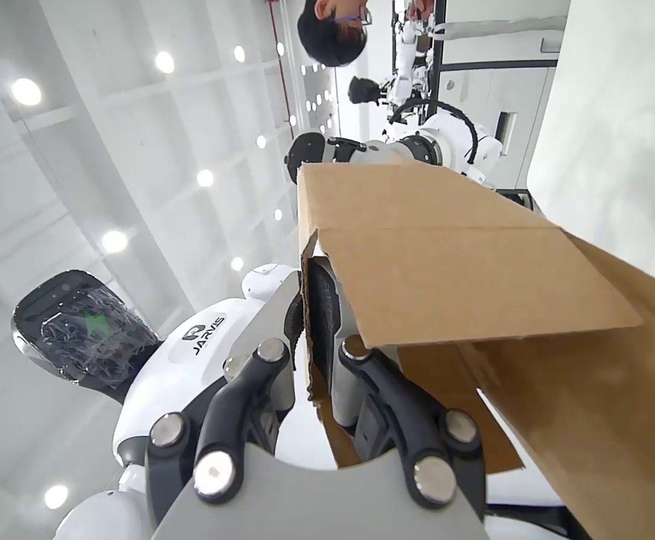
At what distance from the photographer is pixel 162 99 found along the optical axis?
433.1cm

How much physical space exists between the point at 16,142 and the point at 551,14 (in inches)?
172.69

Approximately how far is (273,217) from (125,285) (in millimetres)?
3406

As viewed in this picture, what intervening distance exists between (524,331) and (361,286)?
0.051 m

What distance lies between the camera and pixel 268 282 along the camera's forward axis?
612 mm

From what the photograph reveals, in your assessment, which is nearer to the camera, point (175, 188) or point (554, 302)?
point (554, 302)

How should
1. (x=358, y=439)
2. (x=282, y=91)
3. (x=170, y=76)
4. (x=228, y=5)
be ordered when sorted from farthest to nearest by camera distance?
(x=282, y=91) > (x=228, y=5) > (x=170, y=76) > (x=358, y=439)

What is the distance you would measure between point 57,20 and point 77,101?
92.0 cm

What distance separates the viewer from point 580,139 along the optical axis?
1.346ft

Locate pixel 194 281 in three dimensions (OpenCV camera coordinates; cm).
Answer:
(-224.6, 21.6, 481.3)

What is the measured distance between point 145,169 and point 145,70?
144.7 cm

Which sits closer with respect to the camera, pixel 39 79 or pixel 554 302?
pixel 554 302

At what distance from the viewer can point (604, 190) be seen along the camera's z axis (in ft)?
1.151

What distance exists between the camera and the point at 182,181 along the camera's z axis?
4.626m

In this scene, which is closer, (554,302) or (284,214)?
(554,302)

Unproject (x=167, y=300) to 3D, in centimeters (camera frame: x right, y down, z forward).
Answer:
(-253.3, 49.5, 451.8)

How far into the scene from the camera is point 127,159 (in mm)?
3855

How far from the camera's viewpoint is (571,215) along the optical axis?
424mm

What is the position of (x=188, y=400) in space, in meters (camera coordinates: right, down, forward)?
(-0.175, 0.164, 0.353)

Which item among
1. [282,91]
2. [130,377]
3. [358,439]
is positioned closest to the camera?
[358,439]

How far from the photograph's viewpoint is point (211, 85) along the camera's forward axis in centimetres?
519.6

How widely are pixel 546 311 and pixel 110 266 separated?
4660mm

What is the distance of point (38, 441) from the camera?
298.1 centimetres
